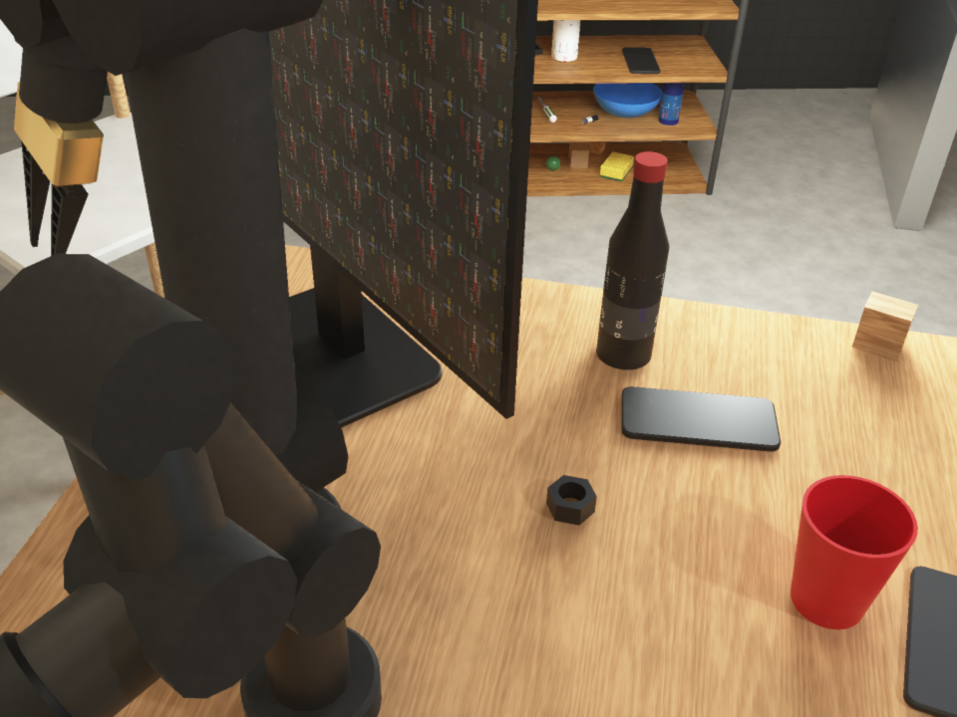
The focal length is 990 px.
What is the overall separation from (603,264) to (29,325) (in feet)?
6.650

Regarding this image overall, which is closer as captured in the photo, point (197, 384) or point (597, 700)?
point (197, 384)

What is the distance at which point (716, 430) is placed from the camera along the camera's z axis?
0.961 m

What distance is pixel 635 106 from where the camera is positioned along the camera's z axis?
254.9 cm

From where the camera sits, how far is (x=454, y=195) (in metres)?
0.719

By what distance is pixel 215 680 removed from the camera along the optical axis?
1.533ft

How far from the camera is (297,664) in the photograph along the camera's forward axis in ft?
2.137

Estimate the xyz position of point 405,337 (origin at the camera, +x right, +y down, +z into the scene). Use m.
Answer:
(-0.079, -0.023, 1.067)

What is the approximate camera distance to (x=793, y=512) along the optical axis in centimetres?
89.0

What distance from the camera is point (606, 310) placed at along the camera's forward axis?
1018 mm

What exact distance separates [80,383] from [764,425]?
2.371ft

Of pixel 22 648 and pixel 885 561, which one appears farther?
pixel 885 561

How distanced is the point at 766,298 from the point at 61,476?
1.542 metres

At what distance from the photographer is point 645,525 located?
2.867 ft

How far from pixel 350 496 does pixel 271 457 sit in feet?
1.174

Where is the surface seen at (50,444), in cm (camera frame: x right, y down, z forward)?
(-80.2, 16.1, 184.5)

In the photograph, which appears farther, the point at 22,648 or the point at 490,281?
the point at 490,281
